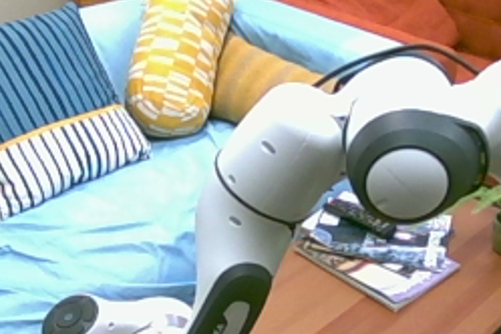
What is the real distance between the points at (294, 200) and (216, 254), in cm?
9.6
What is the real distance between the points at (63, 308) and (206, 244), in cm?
20.5
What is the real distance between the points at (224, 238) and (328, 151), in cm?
13.4
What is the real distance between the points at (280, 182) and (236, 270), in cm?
9.8
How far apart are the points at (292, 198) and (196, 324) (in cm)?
16.5
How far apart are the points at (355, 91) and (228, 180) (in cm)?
14.9
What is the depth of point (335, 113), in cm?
75.0
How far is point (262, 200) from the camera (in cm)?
77.3
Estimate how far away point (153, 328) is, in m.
0.908
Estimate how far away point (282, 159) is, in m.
0.751
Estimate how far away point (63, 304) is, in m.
0.907
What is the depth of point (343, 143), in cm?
76.4
